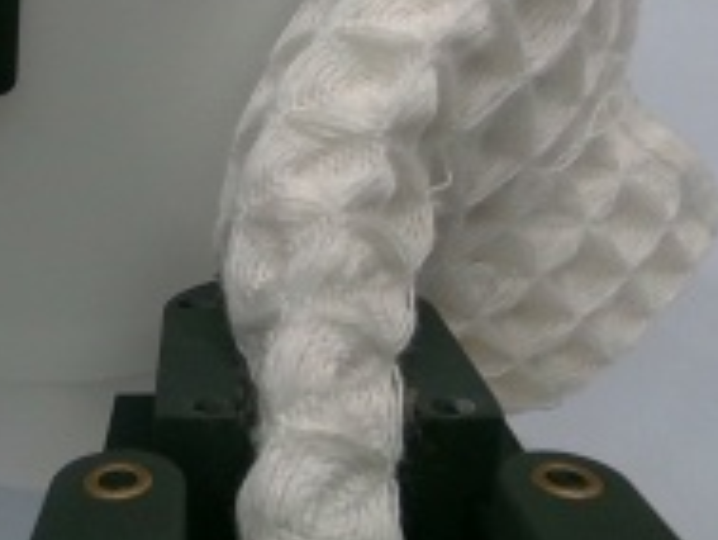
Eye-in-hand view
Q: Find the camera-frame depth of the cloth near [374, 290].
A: 7.9 centimetres.
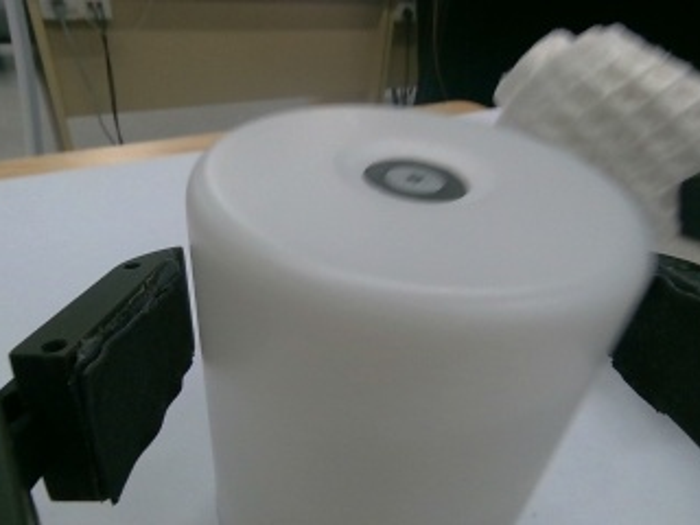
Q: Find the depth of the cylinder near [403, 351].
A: 5.2 centimetres.
